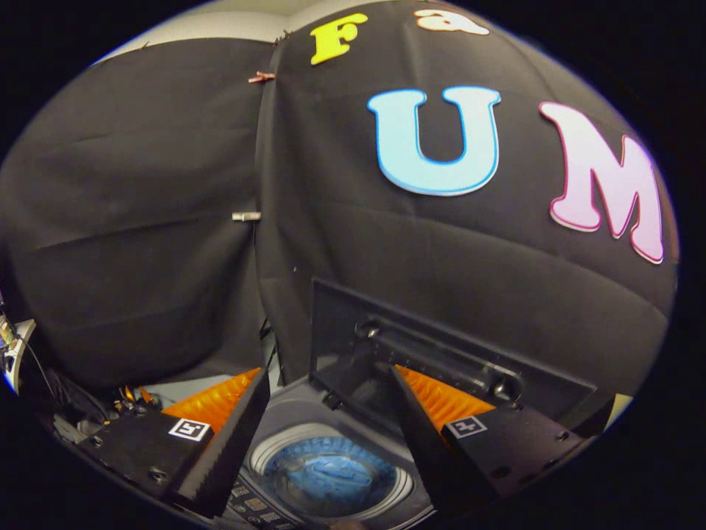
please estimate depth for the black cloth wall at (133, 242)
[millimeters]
579 mm
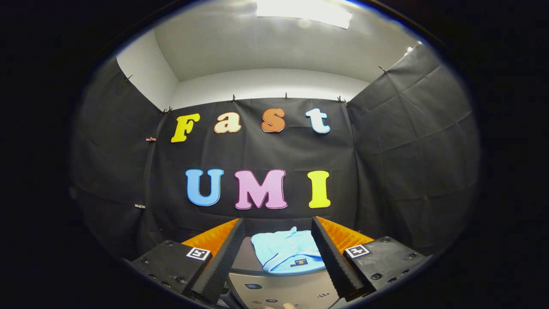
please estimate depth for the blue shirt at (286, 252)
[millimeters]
329 mm
